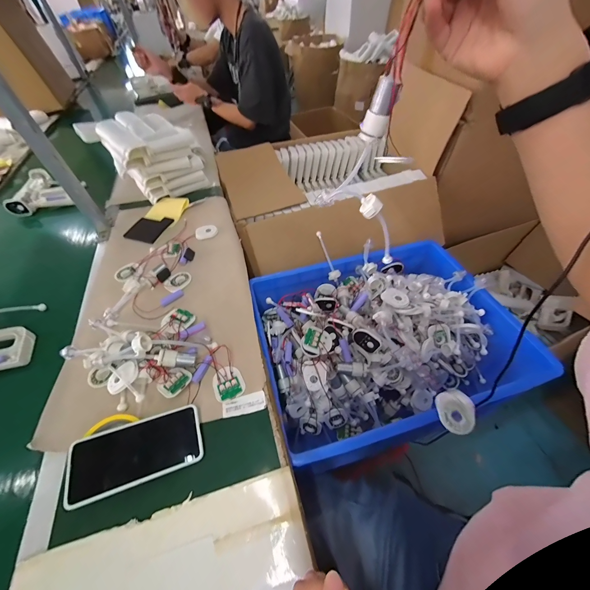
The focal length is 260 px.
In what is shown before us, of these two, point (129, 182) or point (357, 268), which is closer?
point (357, 268)

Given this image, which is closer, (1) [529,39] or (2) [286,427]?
(1) [529,39]

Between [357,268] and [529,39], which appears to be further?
[357,268]

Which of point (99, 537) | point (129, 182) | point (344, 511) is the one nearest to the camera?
point (99, 537)

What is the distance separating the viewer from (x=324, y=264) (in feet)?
2.270

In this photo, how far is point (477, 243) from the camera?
1.329m

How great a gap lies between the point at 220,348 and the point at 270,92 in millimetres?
1198

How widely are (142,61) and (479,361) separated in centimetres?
172.3

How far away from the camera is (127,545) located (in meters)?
0.327

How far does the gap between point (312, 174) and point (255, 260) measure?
1.819ft

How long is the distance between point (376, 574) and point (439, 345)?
1.419ft

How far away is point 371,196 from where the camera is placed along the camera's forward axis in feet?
1.158

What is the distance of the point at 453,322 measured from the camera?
58.7cm

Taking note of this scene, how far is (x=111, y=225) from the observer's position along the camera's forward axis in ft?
2.399

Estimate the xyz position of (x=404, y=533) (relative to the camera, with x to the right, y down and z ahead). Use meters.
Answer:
(0.185, 0.402, 0.443)

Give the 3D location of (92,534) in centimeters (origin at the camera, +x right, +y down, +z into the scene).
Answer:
(-25.4, 30.0, 32.9)

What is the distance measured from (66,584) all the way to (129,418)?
17.9 centimetres

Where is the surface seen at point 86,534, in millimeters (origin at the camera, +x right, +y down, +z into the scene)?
(-262, 300, 329)

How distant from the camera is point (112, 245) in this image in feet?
2.217

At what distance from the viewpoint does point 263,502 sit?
0.346m

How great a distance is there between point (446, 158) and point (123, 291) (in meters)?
0.963

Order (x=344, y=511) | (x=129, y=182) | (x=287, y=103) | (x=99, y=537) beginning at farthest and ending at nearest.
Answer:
(x=287, y=103)
(x=129, y=182)
(x=344, y=511)
(x=99, y=537)

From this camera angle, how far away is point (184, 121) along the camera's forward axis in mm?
1252
